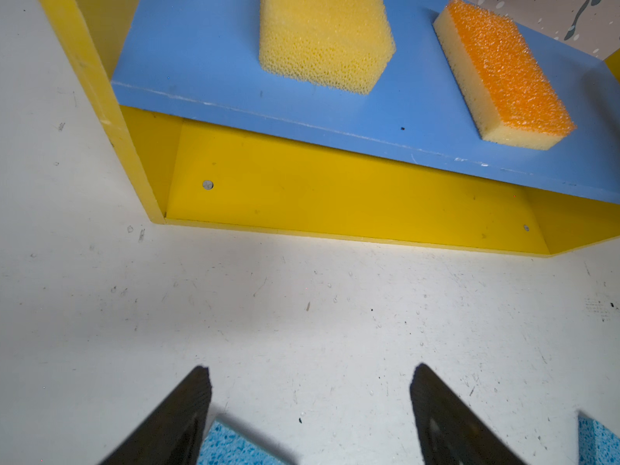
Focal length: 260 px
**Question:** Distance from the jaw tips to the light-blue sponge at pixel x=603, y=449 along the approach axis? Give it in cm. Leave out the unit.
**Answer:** 8.3

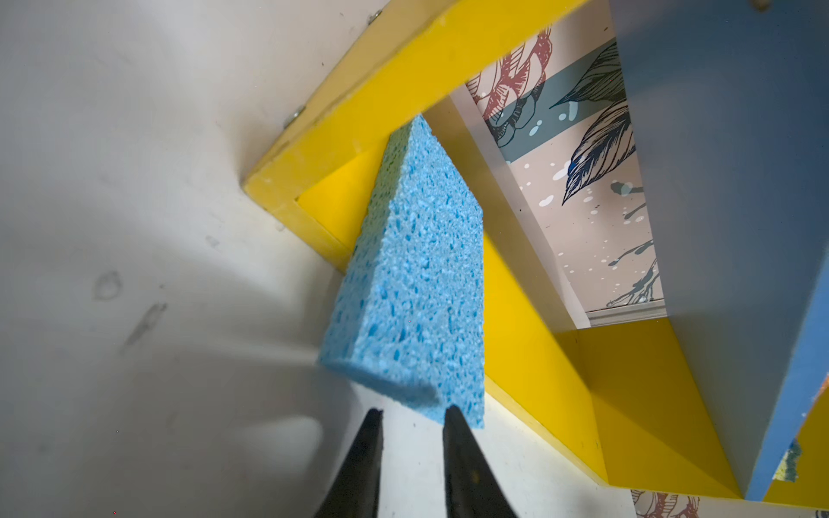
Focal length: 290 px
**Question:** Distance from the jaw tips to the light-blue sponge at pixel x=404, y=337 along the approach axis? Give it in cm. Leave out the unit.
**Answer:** 1.0

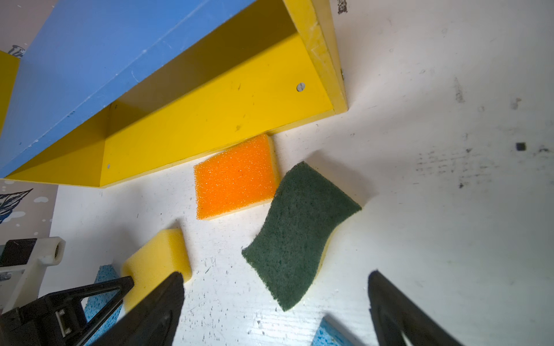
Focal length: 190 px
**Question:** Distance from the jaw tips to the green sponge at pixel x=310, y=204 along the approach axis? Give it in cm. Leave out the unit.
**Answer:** 8.2

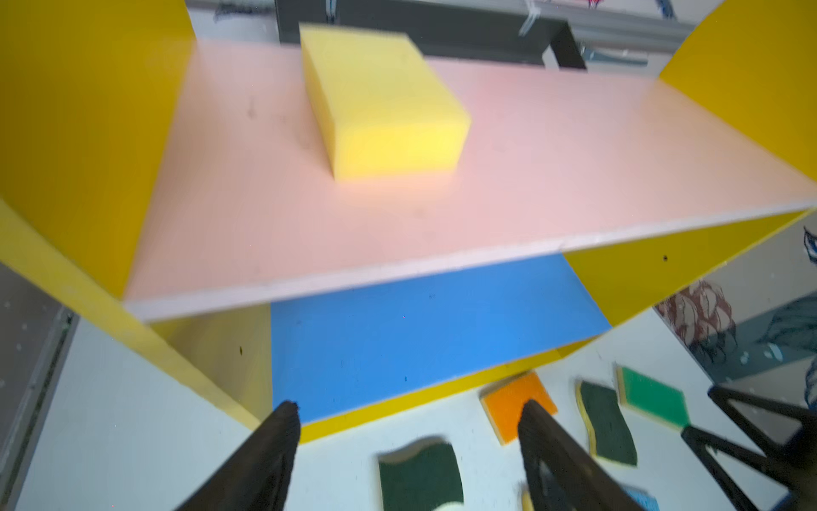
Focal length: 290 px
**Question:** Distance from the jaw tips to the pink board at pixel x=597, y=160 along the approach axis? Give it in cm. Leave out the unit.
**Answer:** 14.9

